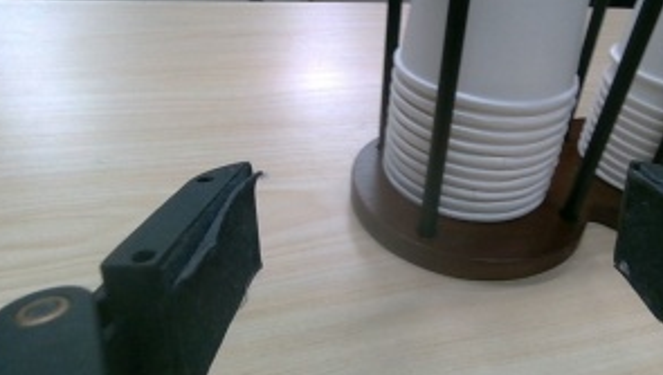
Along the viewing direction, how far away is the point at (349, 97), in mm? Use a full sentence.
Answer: The point at (349, 97) has a depth from the camera of 317 mm.
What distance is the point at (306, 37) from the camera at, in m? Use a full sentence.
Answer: The point at (306, 37) has a depth from the camera of 0.413 m.
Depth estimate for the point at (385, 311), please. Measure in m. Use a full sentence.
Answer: In this image, the depth of the point at (385, 311) is roughly 0.172 m.
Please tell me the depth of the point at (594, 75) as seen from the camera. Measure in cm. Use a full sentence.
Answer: The z-distance from the camera to the point at (594, 75) is 37.4 cm.
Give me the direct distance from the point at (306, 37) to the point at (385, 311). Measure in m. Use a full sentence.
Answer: Going straight from the point at (306, 37) to the point at (385, 311) covers 0.299 m.
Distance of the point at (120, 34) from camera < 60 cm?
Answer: yes
